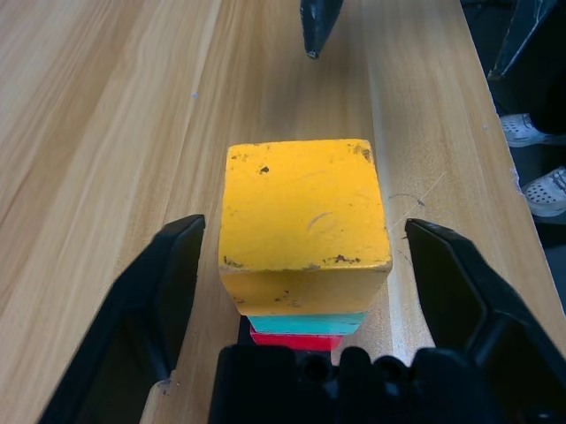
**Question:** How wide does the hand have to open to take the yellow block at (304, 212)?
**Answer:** My estimate is 4.1 cm.

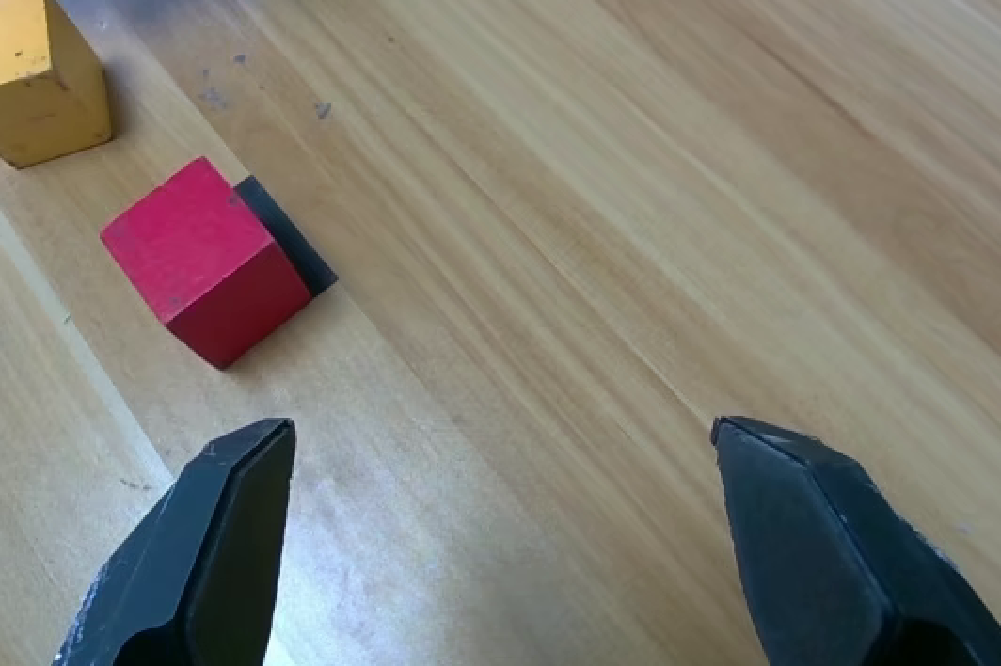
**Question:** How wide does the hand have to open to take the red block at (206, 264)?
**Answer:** My estimate is 5.4 cm.

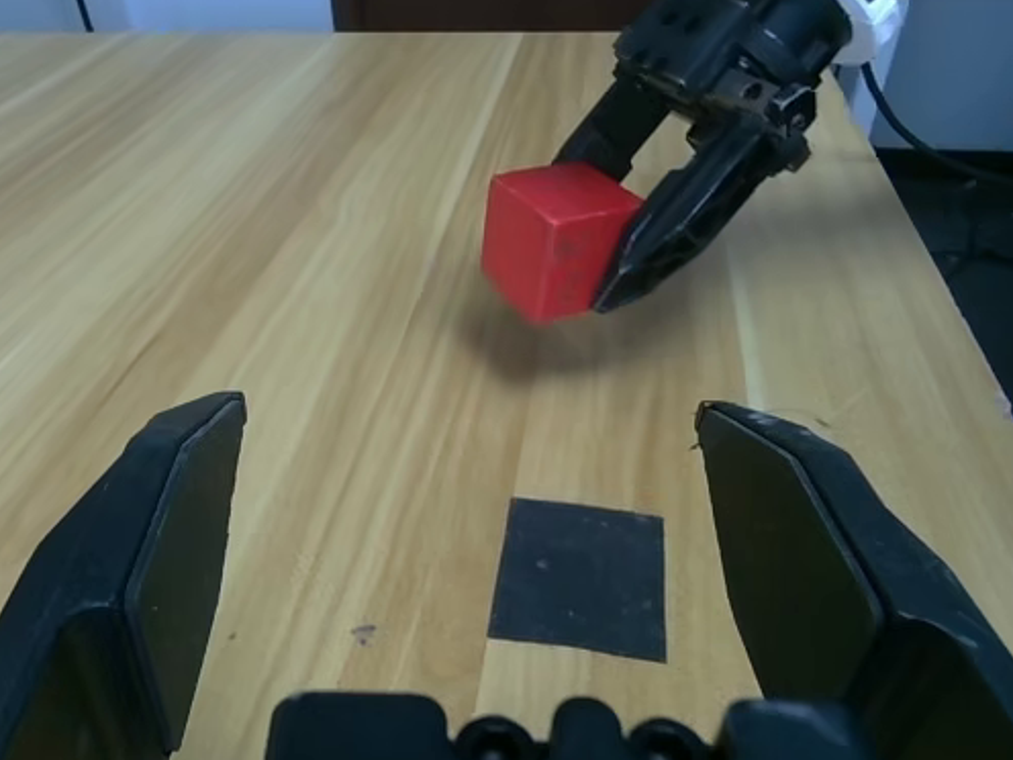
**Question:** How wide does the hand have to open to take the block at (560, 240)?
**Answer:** My estimate is 5.0 cm.

